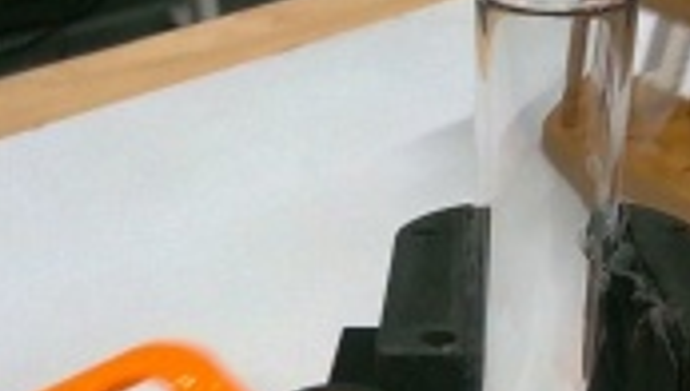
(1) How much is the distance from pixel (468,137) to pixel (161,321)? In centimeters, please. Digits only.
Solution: 16
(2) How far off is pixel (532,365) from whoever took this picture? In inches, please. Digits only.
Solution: 3
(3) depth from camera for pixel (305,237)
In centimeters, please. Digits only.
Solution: 32
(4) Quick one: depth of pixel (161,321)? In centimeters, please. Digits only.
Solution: 29
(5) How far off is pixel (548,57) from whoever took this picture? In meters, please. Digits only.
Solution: 0.07
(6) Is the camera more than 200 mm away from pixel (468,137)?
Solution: yes
